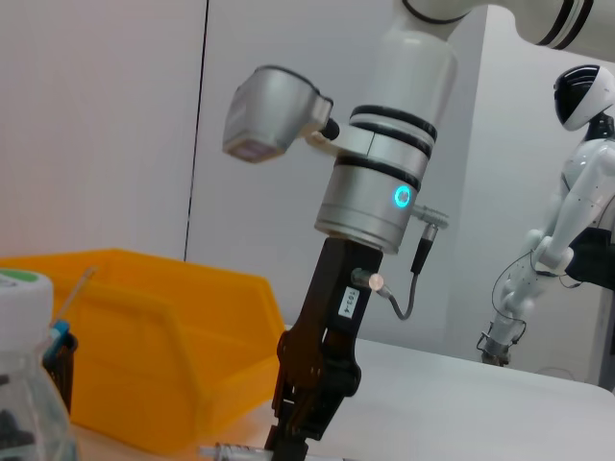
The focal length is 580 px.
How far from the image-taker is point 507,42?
2504mm

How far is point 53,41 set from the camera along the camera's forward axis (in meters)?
0.584

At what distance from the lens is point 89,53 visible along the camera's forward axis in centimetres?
64.0

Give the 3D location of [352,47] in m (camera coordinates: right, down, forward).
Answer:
(0.071, -0.260, 0.823)

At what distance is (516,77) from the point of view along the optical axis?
2519 mm

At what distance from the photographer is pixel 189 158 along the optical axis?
2.914ft

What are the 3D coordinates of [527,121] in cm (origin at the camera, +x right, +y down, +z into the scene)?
(96.8, -47.9, 253.3)

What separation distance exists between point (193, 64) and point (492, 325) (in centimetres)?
143.9

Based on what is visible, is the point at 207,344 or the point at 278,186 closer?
the point at 207,344

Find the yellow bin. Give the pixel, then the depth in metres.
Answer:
[145, 355], 0.416 metres

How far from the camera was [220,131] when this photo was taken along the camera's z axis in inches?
34.58

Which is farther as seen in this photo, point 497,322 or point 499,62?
point 499,62

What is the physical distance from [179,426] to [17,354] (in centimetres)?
27.3

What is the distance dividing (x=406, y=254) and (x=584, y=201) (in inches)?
45.69

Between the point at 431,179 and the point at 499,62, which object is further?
the point at 499,62

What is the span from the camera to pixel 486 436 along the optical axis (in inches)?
20.78

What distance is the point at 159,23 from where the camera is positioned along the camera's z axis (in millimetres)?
761

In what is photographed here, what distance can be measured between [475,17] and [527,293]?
122.8cm
